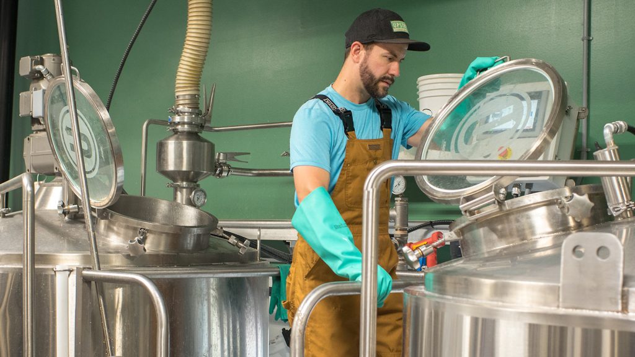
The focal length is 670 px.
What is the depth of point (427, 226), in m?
2.723
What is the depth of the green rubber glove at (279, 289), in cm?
229.5
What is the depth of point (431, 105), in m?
2.545
